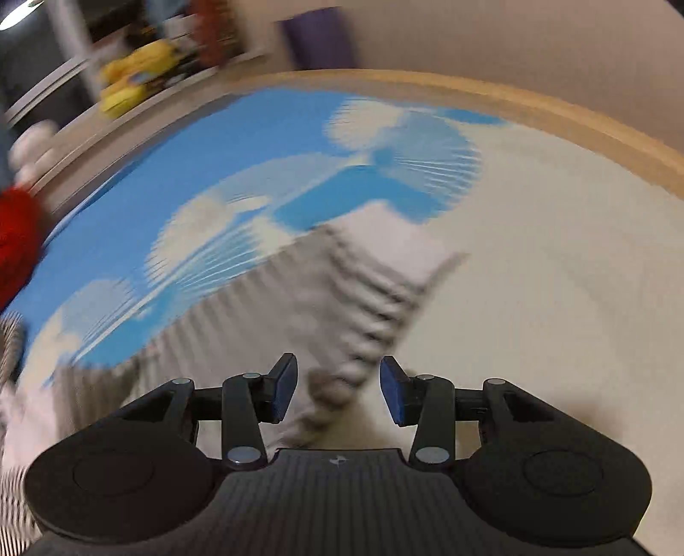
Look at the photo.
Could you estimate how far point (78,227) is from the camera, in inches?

22.5

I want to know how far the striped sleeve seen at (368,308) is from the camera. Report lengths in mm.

214

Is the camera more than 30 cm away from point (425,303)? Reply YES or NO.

NO.

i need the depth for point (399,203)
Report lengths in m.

0.309

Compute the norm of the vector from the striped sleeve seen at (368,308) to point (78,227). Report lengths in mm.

760

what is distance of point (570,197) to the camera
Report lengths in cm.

26.0

